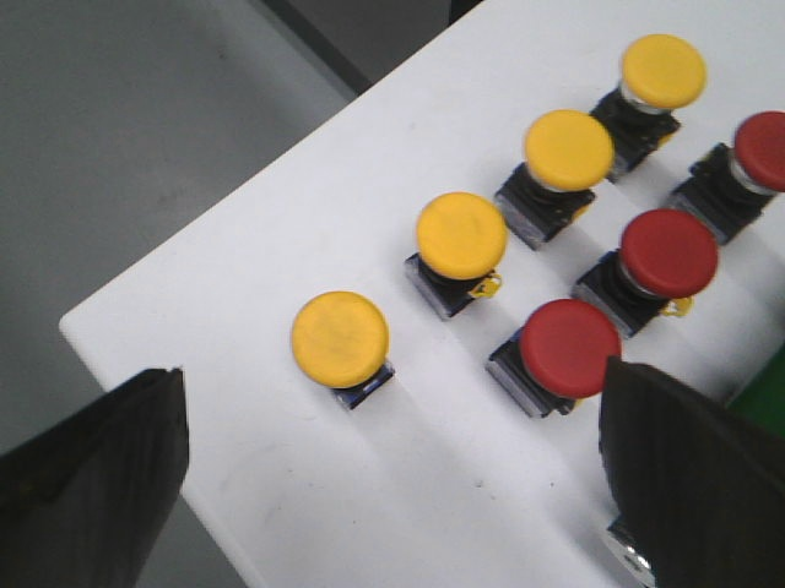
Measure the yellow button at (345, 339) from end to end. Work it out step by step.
Real size: about 3.7 cm
Endpoints: (291, 339), (388, 339)
Size in pixels = 388 - 291 = 97 px
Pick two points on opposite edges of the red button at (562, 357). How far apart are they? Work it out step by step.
Real size: about 3.7 cm
Endpoints: (546, 388), (590, 306)
Size in pixels = sqrt((590 - 546)^2 + (388 - 306)^2) = 93 px
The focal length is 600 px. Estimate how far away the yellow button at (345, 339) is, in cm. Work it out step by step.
Distance from the camera = focal length * real size / size in pixels = 600 * 3.7 / 97 = 22.9 cm
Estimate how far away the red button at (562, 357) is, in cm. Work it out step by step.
Distance from the camera = focal length * real size / size in pixels = 600 * 3.7 / 93 = 23.9 cm
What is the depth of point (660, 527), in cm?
8.6
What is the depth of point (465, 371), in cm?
30.2
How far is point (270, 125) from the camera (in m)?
1.203
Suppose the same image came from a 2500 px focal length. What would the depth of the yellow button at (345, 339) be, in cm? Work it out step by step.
Distance from the camera = focal length * real size / size in pixels = 2500 * 3.7 / 97 = 95.4 cm
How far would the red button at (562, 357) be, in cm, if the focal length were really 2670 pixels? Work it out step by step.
Distance from the camera = focal length * real size / size in pixels = 2670 * 3.7 / 93 = 106.2 cm
